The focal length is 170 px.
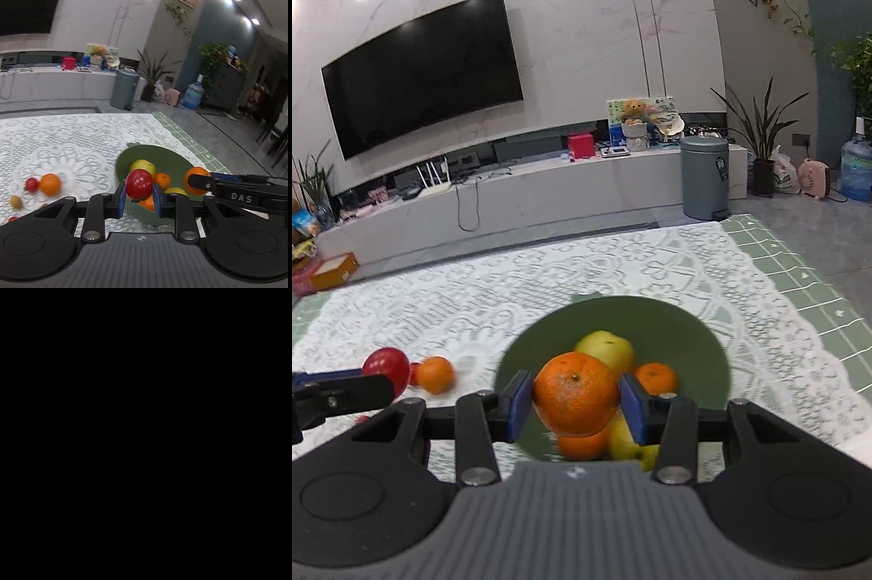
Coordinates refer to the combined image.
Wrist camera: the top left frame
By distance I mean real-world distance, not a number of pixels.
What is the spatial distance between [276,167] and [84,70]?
9.704 feet

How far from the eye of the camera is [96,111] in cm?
155.6

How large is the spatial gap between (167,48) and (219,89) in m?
1.331

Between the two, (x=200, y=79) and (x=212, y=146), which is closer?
(x=212, y=146)

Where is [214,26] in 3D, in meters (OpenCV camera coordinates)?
(1.212, -2.025, 2.116)

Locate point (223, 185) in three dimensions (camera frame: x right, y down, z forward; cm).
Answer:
(8.0, 4.0, 14.9)

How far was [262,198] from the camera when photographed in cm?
10.7

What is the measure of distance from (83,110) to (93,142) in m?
1.173

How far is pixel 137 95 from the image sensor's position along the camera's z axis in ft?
6.738

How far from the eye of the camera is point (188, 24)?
6.368 ft

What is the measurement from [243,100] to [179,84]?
8.282ft

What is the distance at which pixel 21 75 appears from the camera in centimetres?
117.0

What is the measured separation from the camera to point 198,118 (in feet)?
7.592

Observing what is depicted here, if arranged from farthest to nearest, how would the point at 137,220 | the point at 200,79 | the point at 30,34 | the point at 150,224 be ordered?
the point at 200,79
the point at 30,34
the point at 137,220
the point at 150,224

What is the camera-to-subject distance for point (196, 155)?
59.5 cm

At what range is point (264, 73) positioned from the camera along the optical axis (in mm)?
3738

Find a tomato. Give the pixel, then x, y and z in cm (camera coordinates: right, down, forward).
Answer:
[139, 183], at (-0.4, 3.6, 14.7)

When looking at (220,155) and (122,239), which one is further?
(220,155)
